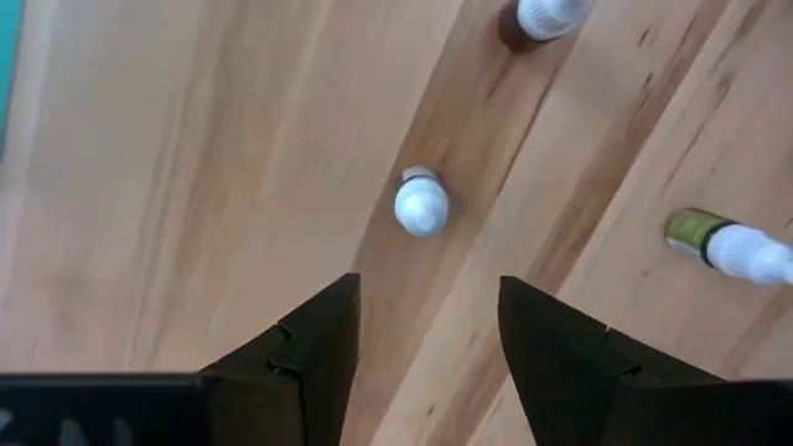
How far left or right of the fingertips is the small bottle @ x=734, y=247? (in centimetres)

Estimate: 10.5 centimetres to the right.

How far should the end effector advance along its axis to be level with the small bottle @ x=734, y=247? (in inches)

1.2 inches ahead.

